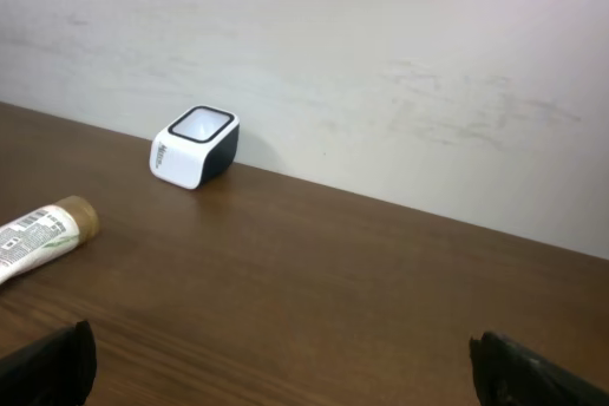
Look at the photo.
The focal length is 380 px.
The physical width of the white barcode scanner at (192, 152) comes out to 12.3cm.
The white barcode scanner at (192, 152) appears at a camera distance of 52.6cm.
